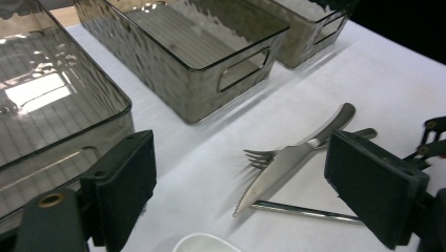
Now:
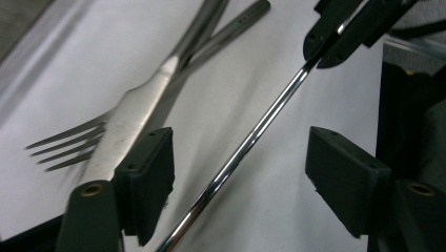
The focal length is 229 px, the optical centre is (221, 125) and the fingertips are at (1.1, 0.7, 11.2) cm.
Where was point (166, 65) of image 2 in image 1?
[311, 141]
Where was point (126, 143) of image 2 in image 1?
[282, 171]
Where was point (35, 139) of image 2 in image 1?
[229, 148]
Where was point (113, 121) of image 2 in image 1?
[278, 157]
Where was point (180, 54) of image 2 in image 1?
[319, 139]
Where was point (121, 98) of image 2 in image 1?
[284, 147]
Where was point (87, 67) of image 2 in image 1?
[262, 124]
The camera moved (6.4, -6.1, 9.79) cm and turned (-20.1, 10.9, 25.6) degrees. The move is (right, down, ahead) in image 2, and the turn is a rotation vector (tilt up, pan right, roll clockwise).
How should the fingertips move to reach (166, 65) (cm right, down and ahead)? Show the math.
Match in image 1: (311, 141)
Lens distortion: small
With the camera's turn undone = (311, 141) rotated by (20.1, -10.9, -25.6) degrees = (249, 31)
Parallax in x = 249 - 166 = 83 px
Pixels from centre = 249 - 221 = 28 px
Depth = (focal length * move right - pixels from centre * move ahead) / parallax = (229 * 6.4 - 28 * 9.79) / 83 = (1465.6 - 274.12) / 83 = 1191.48 / 83 = 14.4 cm
Right of the camera = (x - centre x) * depth / focal length = (166 - 221) * 14.4 / 229 = -3.5 cm
Down from the camera = (y - centre y) * depth / focal length = (65 - 125) * 14.4 / 229 = -3.8 cm
From the fingertips = (right, down, depth) - fingertips = (-3.5, -3.8, 14.4) - (1.1, 0.7, 11.2) = (-4.6, -4.5, 3.2) cm
If I closed now, would that point be between the fingertips? no
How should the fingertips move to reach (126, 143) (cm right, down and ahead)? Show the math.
Match in image 1: (282, 171)
Lens distortion: small
With the camera's turn undone = (282, 171) rotated by (20.1, -10.9, -25.6) degrees = (234, 71)
Parallax in x = 234 - 126 = 108 px
Pixels from centre = 234 - 221 = 13 px
Depth = (focal length * move right - pixels from centre * move ahead) / parallax = (229 * 6.4 - 13 * 9.79) / 108 = (1465.6 - 127.27) / 108 = 1338.33 / 108 = 12.4 cm
Right of the camera = (x - centre x) * depth / focal length = (126 - 221) * 12.4 / 229 = -5.1 cm
Down from the camera = (y - centre y) * depth / focal length = (143 - 125) * 12.4 / 229 = 1.0 cm
From the fingertips = (right, down, depth) - fingertips = (-5.1, 1.0, 12.4) - (1.1, 0.7, 11.2) = (-6.2, 0.3, 1.2) cm
If I closed now, would that point be between the fingertips? no
